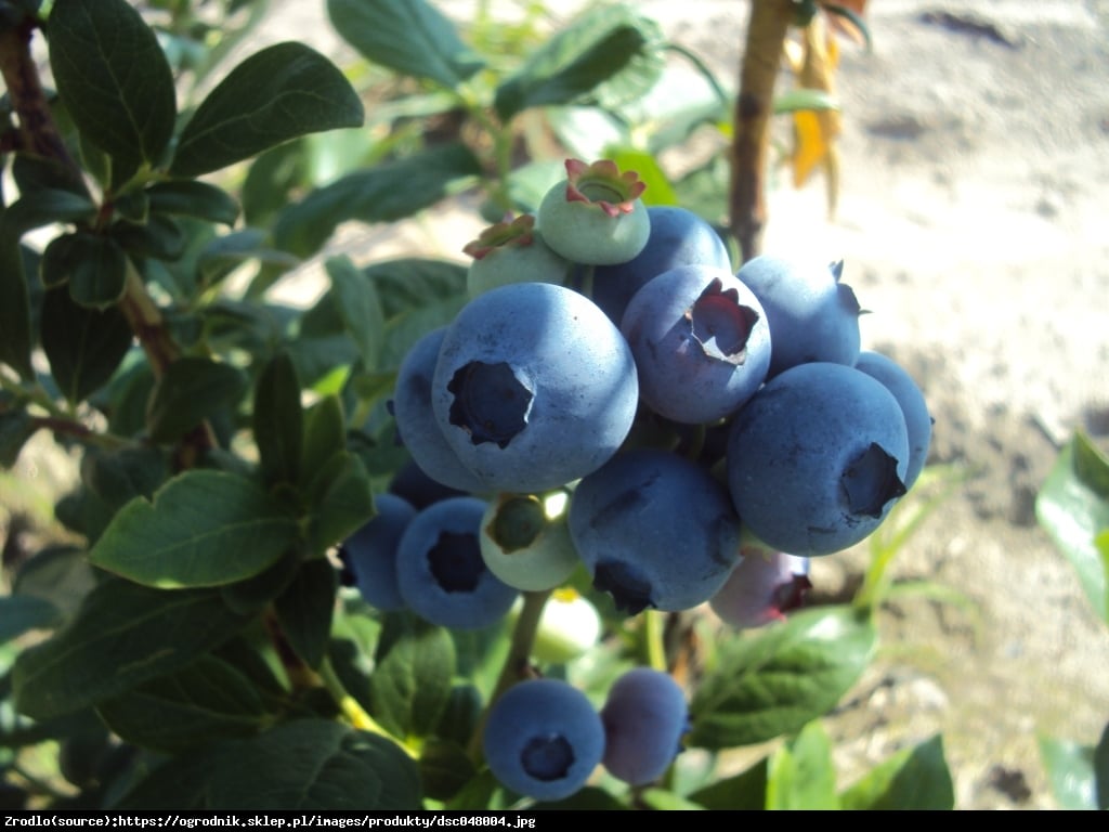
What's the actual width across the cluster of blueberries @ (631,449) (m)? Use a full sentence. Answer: The width of the cluster of blueberries @ (631,449) is 0.047 m.
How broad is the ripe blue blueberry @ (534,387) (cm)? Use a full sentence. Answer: The ripe blue blueberry @ (534,387) measures 1.7 cm across.
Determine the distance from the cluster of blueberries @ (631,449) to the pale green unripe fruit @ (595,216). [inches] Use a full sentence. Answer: distance from the cluster of blueberries @ (631,449) to the pale green unripe fruit @ (595,216) is roughly 0.8 in
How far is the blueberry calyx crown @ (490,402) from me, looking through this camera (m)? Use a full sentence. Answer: The blueberry calyx crown @ (490,402) sits 0.119 m from the camera.
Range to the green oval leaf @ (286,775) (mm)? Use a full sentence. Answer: From the lens, the green oval leaf @ (286,775) is about 161 mm away.
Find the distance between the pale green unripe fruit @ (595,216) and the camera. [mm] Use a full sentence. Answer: From the viewpoint of this photo, the pale green unripe fruit @ (595,216) is 128 mm away.
